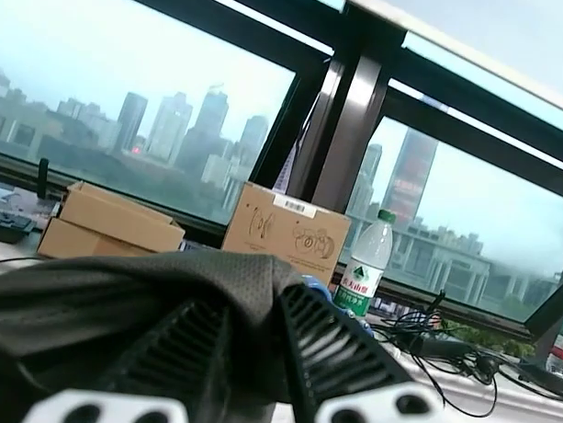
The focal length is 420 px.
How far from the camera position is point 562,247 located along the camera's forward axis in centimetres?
113.1

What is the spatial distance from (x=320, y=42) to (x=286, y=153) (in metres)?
0.22

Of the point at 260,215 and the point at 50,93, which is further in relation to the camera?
the point at 50,93

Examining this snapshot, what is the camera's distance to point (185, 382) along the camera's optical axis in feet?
0.29

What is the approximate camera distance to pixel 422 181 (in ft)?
3.31

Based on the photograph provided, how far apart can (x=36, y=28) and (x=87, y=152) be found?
0.803ft

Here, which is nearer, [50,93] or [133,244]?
[133,244]

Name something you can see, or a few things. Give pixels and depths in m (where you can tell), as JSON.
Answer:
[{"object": "clear bottle", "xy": [365, 268]}, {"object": "brown boxes", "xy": [283, 229], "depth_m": 0.672}]

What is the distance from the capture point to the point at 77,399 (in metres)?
0.07

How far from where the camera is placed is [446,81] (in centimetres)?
88.2

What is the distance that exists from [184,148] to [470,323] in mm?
816

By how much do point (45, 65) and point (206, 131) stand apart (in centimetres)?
32.4

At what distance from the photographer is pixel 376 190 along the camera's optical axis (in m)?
0.99

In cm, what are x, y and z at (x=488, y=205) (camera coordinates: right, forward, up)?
(52.1, 106.1, 1.5)

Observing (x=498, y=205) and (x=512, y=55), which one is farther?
(x=498, y=205)

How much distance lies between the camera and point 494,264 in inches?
43.22

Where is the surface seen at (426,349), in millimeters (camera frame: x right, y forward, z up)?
(257, 747, -245)

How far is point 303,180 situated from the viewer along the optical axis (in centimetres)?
78.6
